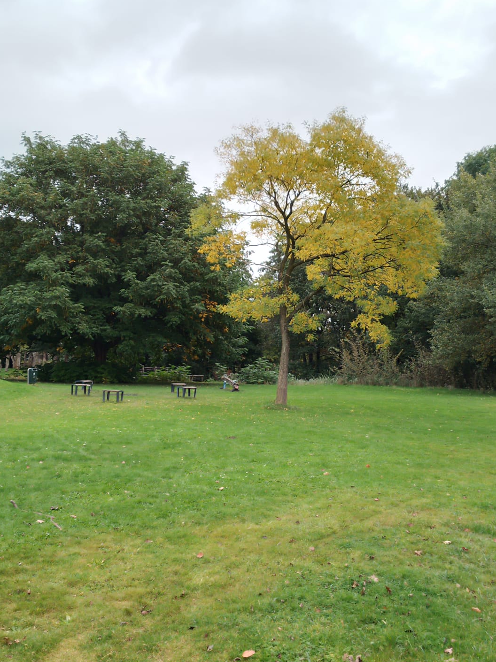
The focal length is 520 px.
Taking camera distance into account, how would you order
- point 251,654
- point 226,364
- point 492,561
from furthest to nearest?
1. point 226,364
2. point 492,561
3. point 251,654

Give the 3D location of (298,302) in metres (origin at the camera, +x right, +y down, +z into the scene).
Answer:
(1.80, -1.01, 18.32)

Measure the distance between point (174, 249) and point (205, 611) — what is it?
83.1 feet

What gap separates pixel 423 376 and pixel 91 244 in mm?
20569

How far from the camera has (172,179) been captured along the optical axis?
102 ft

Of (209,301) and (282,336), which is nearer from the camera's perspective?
(282,336)

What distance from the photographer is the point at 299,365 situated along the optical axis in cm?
4558

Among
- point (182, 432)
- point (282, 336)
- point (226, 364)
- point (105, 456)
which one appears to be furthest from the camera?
point (226, 364)

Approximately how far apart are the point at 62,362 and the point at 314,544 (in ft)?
88.2

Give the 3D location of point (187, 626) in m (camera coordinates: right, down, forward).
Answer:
(-0.47, 2.31, 4.18)

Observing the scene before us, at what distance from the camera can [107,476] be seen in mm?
8125

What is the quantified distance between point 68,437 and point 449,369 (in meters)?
25.5

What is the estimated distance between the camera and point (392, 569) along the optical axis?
5066mm

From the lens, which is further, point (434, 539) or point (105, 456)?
point (105, 456)

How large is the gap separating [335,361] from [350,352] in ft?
23.4

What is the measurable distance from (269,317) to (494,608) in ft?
44.6

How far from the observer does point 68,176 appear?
29.6 metres

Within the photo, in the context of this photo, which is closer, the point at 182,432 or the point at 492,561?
the point at 492,561

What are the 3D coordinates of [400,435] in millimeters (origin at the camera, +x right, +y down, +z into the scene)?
(3655, 2500, 12502)

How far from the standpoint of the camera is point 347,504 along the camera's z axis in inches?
279

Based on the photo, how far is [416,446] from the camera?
36.8 feet

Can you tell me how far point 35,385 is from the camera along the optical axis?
81.7 feet

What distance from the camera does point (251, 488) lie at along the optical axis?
25.4 ft
